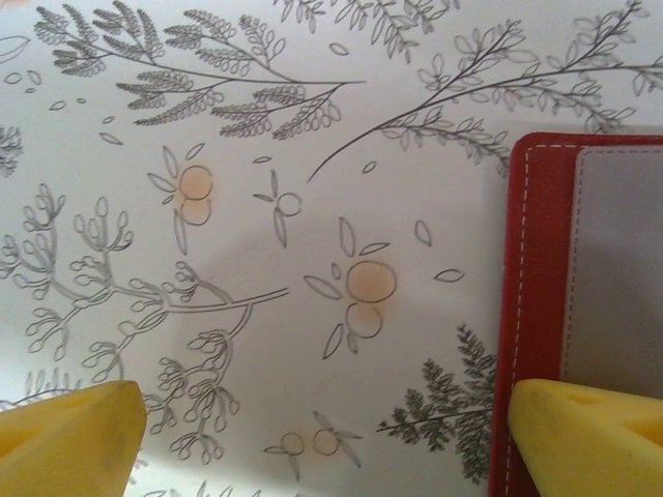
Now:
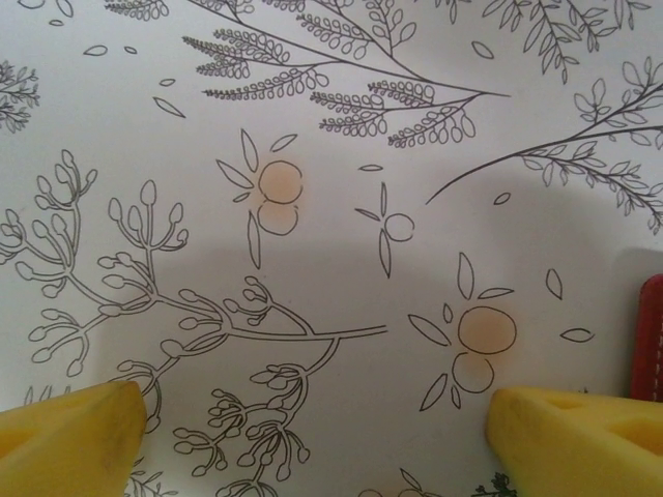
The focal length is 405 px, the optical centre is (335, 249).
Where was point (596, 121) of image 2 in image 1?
[439, 89]
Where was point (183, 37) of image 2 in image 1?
[117, 84]
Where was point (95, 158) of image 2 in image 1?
[63, 187]
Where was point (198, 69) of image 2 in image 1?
[129, 106]
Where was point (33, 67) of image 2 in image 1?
[17, 126]
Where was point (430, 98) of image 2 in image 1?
[302, 96]
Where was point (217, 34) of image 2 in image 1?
[140, 77]
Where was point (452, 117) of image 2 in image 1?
[320, 107]
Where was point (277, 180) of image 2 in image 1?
[192, 182]
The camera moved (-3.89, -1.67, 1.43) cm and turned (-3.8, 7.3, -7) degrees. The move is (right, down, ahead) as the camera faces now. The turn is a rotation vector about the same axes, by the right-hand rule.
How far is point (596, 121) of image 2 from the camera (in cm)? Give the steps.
In image 1: (439, 89)
Lens distortion: small
Corrected for the turn = (439, 89) rotated by (3.8, -7.3, 7) degrees = (408, 73)
Disparity in x = 408 - 596 = -188 px
Pixels from centre = 408 - 335 = 73 px
Depth = (focal length × move right - pixels from centre × move ahead) / disparity = (405 × (-3.89) - 73 × 1.43) / (-188) = (-1575.45 - 104.39) / (-188) = -1679.84 / (-188) = 8.9 cm
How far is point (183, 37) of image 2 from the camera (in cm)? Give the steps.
In image 1: (117, 84)
Lens distortion: small
Corrected for the turn = (117, 84) rotated by (3.8, -7.3, 7) degrees = (63, 5)
Disparity in x = 63 - 183 = -120 px
Pixels from centre = 63 - 335 = -272 px
Depth = (focal length × move right - pixels from centre × move ahead) / disparity = (405 × (-3.89) - (-272) × 1.43) / (-120) = (-1575.45 - (-388.96)) / (-120) = -1186.49 / (-120) = 9.9 cm
